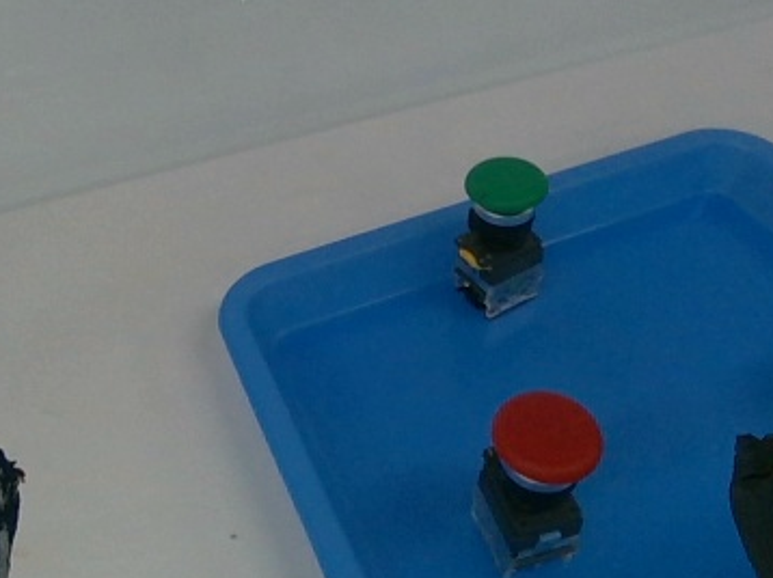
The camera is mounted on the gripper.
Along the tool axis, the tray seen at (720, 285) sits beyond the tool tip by 31 cm.
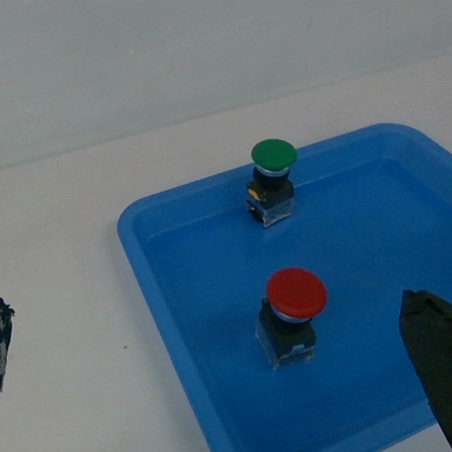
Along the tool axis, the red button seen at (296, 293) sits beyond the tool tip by 15 cm.
